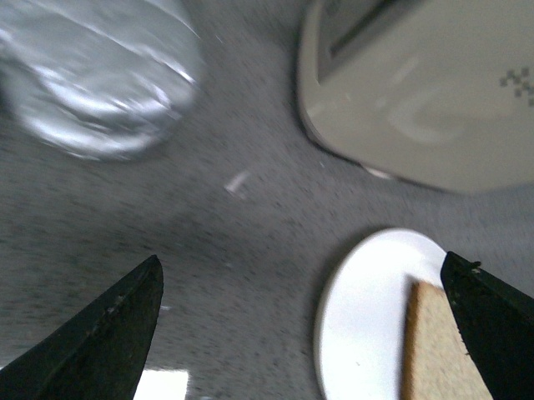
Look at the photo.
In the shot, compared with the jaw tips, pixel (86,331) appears lower.
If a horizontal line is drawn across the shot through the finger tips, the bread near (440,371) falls below it.
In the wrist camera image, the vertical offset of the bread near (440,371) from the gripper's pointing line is 7 inches down.
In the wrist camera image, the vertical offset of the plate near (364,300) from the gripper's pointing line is 5 inches down.
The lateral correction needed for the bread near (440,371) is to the right.
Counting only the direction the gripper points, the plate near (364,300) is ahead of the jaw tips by 5 inches.
